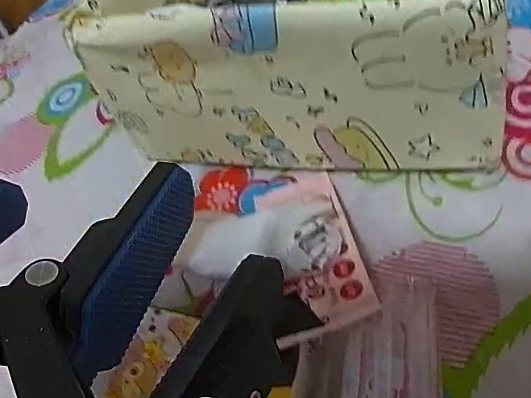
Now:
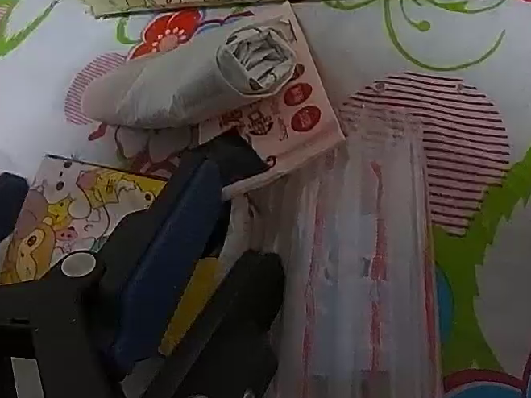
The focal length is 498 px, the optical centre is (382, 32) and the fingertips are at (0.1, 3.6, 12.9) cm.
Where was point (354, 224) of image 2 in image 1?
[386, 364]
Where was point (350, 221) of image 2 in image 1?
[383, 362]
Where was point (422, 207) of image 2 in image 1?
[434, 349]
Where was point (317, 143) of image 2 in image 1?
[360, 309]
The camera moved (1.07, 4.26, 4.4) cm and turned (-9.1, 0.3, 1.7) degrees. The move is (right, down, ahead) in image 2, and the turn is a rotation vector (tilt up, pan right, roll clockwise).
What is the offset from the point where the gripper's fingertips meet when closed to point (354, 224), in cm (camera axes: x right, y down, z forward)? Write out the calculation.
Same point in image 1: (386, 364)
Lens distortion: too large to triangulate
Estimated depth ≈ 11.3 cm
Right of the camera ≈ -0.7 cm
Down from the camera ≈ 4.6 cm
Offset = (right, down, depth) - fingertips = (-0.7, 4.6, 11.3) - (0.1, 3.6, 12.9) = (-0.8, 1.0, -1.6) cm
Between the fingers? yes
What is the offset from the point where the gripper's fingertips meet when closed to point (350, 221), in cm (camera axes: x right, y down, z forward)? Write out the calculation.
Same point in image 1: (383, 362)
Lens distortion: too large to triangulate
Estimated depth ≈ 11.3 cm
Right of the camera ≈ -0.8 cm
Down from the camera ≈ 4.5 cm
Offset = (right, down, depth) - fingertips = (-0.8, 4.5, 11.3) - (0.1, 3.6, 12.9) = (-0.9, 0.9, -1.6) cm
Between the fingers? yes
